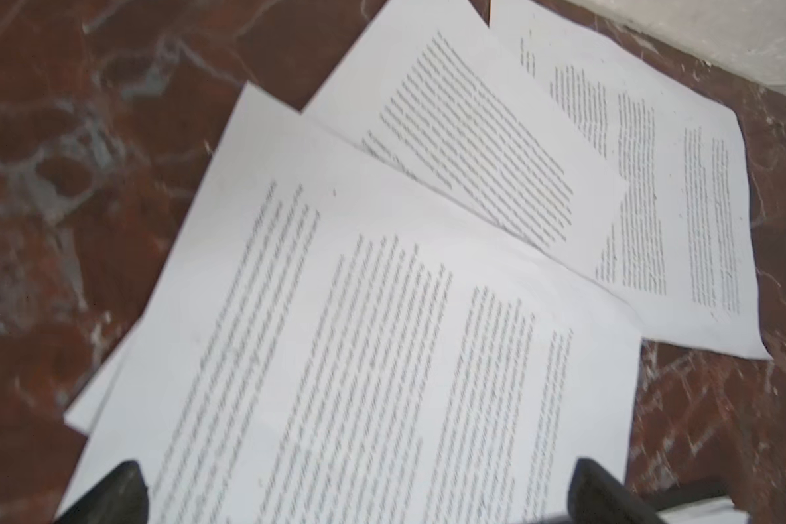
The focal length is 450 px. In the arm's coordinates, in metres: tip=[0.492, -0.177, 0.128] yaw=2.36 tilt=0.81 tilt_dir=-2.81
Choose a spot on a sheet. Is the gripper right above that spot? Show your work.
Sheet: pixel (428, 95)
Going straight down, the gripper lands at: (244, 417)
Gap right in the picture ≈ 0.097 m
Gap up in the picture ≈ 0.162 m
Picture right, in the arm's axes = (cos(yaw), sin(yaw)) = (cos(2.36), sin(2.36)) = (-0.710, 0.704)
Picture up, in the arm's axes = (-sin(yaw), cos(yaw)) = (-0.704, -0.710)
Move = gap right * picture right + gap up * picture up = 0.097 * (-0.710, 0.704) + 0.162 * (-0.704, -0.710) = (-0.183, -0.047) m
Goal = tip + move = (0.492, -0.177) + (-0.183, -0.047) = (0.309, -0.224) m
Distance to move = sqrt((-0.183)^2 + (-0.047)^2) = 0.189 m
Lined up (within 0.02 m)? 0.189 >= 0.02, so no
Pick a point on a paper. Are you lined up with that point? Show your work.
Paper: pixel (375, 375)
Going straight down, the gripper lands at: (244, 417)
Gap right in the picture ≈ 0.063 m
Gap up in the picture ≈ 0.015 m
Picture right, in the arm's axes = (cos(yaw), sin(yaw)) = (cos(2.36), sin(2.36)) = (-0.710, 0.704)
Picture up, in the arm's axes = (-sin(yaw), cos(yaw)) = (-0.704, -0.710)
Move = gap right * picture right + gap up * picture up = 0.063 * (-0.710, 0.704) + 0.015 * (-0.704, -0.710) = (-0.055, 0.034) m
Goal = tip + move = (0.492, -0.177) + (-0.055, 0.034) = (0.437, -0.143) m
Distance to move = sqrt((-0.055)^2 + 0.034^2) = 0.065 m
Lined up (within 0.02 m)? 0.065 >= 0.02, so no
